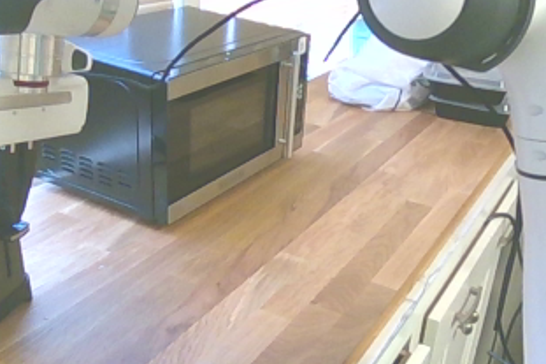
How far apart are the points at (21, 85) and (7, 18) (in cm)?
15.6
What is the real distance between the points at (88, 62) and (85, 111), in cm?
6.6
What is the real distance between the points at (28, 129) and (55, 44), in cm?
10.1
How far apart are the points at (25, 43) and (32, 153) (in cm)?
13.9
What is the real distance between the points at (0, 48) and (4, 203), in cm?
18.0
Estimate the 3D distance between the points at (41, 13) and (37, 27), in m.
0.02
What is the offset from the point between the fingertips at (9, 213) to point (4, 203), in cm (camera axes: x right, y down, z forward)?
0.1, -1.2, -1.5
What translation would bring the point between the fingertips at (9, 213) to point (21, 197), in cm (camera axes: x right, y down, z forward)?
1.6, -1.8, -0.4
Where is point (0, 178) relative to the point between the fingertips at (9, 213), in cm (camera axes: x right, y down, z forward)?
0.4, -4.0, -2.8
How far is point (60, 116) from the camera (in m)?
0.81
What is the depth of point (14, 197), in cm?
78.1
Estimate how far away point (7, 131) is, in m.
0.73
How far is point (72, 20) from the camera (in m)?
0.64
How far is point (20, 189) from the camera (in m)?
0.79
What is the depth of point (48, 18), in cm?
61.8
